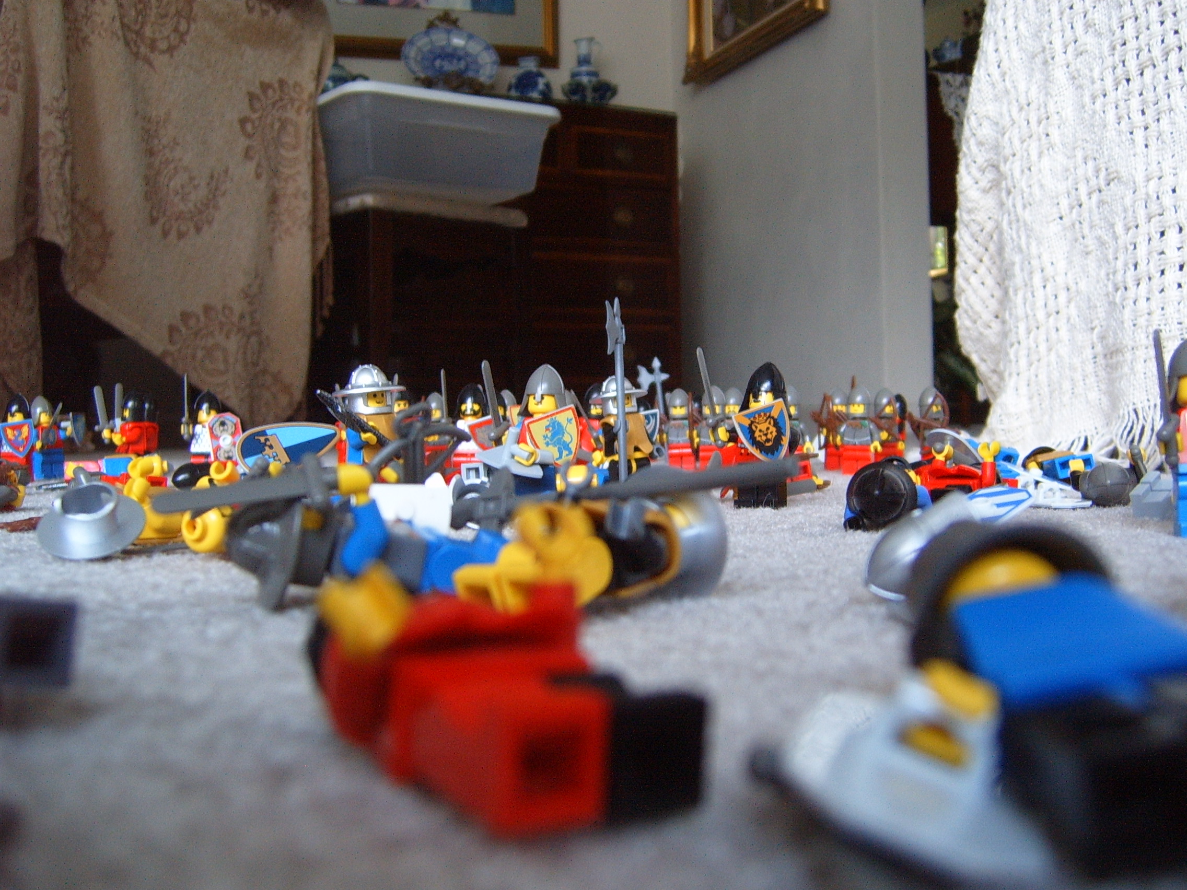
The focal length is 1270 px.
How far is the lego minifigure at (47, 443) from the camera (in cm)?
67.5
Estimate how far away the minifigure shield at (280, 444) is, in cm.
32.7
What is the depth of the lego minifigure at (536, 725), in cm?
10.3
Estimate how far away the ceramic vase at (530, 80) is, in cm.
332.0
